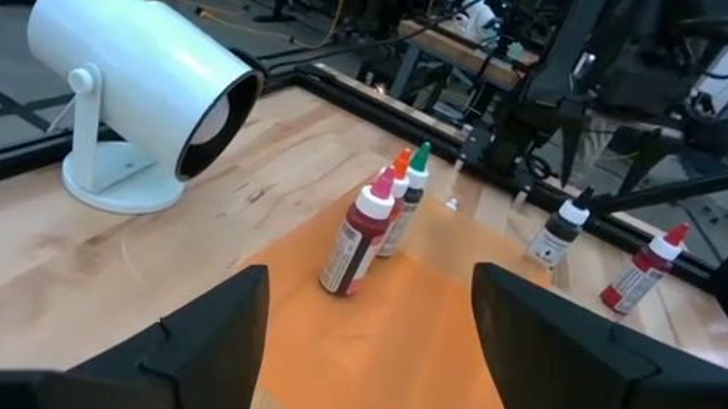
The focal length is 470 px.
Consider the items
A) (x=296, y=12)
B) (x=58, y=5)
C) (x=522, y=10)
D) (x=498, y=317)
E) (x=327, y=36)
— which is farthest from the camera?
(x=296, y=12)

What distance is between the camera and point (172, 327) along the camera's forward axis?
0.07 m

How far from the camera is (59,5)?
326mm

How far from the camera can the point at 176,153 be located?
0.34m

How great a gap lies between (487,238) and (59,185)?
1.316 feet

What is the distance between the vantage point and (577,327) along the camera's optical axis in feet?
0.24

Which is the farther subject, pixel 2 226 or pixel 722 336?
pixel 722 336

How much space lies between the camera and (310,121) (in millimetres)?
717

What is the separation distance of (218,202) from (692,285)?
70.5cm

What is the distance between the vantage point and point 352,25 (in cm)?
400.0

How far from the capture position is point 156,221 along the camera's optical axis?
15.79 inches

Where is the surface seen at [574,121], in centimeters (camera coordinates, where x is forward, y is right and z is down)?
(49.1, 21.3, -8.5)

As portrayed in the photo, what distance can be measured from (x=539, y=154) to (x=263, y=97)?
17.94 inches

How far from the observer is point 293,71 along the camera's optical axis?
0.83 meters

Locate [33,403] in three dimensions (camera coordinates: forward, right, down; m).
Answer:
(0.034, -0.026, 0.016)

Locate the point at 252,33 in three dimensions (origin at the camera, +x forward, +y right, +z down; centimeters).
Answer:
(367.7, -89.3, -136.6)

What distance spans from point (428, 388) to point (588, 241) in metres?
0.47

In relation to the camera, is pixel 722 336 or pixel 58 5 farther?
pixel 722 336

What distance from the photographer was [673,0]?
1.314 ft

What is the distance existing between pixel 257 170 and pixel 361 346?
255 mm

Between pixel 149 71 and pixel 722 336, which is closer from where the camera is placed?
pixel 149 71

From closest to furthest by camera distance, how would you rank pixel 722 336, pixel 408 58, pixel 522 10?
pixel 722 336
pixel 522 10
pixel 408 58

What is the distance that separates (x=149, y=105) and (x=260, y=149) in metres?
0.25
